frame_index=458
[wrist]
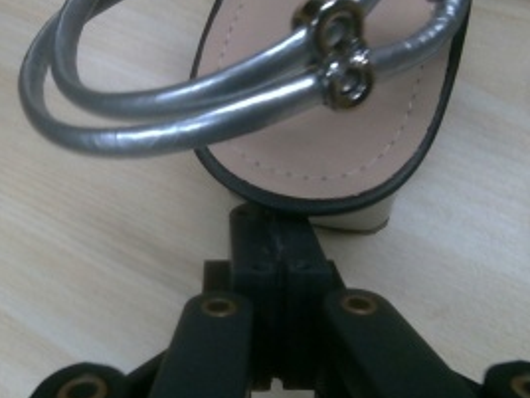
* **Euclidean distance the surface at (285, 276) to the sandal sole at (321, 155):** 26 mm.
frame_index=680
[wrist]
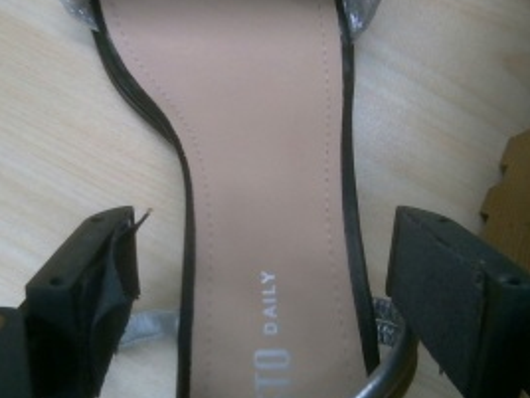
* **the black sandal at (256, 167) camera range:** 133 mm.
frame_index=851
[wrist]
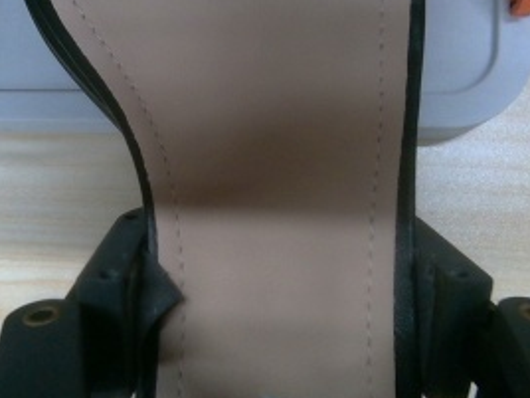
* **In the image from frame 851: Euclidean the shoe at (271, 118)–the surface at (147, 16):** 27 mm.
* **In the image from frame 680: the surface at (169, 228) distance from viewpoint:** 152 mm.
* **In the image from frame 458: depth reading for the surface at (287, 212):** 92 mm.
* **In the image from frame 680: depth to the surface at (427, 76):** 153 mm.
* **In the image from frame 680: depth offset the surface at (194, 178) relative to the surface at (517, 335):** 63 mm.
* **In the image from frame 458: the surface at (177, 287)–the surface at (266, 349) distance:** 65 mm.
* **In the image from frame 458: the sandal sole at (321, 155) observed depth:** 88 mm.
